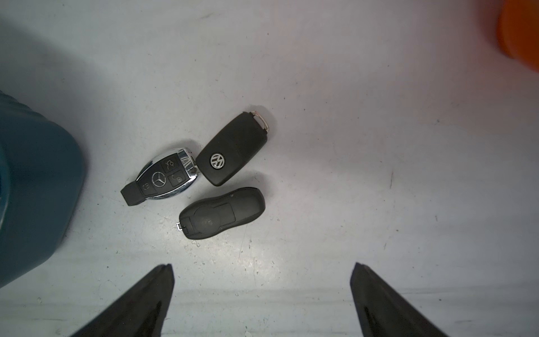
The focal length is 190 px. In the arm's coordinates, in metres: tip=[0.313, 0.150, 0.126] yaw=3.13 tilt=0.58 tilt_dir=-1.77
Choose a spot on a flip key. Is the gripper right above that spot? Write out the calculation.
Flip key: at (233, 152)
Spot straight below the gripper: (251, 230)
Gap right in the picture ~ -0.020 m
Gap up in the picture ~ 0.074 m
Picture right, in the arm's axes = (cos(yaw), sin(yaw)) = (cos(3.13), sin(3.13)) = (-1.000, 0.012)
Picture up, in the arm's axes = (-sin(yaw), cos(yaw)) = (-0.012, -1.000)
Move = gap right * picture right + gap up * picture up = -0.020 * (-1.000, 0.012) + 0.074 * (-0.012, -1.000) = (0.019, -0.074) m
Goal = tip + move = (0.313, 0.150) + (0.019, -0.074) = (0.332, 0.076) m
Distance to move = sqrt(0.019**2 + (-0.074)**2) = 0.076 m
Lined up (within 0.02 m)? 0.076 >= 0.02, so no
